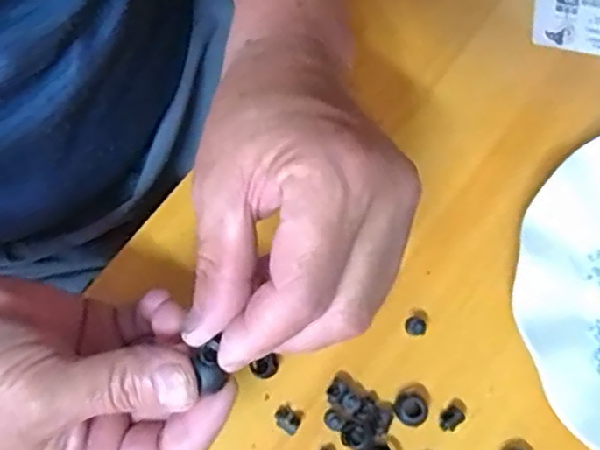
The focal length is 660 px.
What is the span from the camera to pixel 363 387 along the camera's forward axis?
34.6cm

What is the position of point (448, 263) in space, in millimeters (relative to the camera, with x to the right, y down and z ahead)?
(76, 18, 363)

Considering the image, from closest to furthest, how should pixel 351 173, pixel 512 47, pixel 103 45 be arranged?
pixel 351 173, pixel 103 45, pixel 512 47

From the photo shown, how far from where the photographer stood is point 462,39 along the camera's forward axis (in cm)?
39.3

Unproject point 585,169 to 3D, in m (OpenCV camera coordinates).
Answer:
(0.144, -0.031, 0.354)

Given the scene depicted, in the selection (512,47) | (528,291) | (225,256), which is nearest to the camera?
(225,256)

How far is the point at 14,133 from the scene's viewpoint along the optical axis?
299 millimetres

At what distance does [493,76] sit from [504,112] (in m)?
0.023

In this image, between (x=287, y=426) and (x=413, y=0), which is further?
(x=413, y=0)

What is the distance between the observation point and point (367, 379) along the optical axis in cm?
34.9

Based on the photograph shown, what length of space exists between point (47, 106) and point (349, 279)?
0.174 meters

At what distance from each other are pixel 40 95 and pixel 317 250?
168mm

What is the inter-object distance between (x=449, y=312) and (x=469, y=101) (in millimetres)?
119

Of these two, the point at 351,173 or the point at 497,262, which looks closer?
the point at 351,173

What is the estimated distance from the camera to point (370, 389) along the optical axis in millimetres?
348

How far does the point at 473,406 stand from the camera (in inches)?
13.76

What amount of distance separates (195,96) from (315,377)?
0.193 m

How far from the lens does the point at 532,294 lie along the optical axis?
34.9cm

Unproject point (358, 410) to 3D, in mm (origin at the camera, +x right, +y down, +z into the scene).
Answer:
(27, 88, 338)

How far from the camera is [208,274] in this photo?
24.0 cm

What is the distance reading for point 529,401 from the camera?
0.351 metres

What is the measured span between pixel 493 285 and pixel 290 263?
178 mm
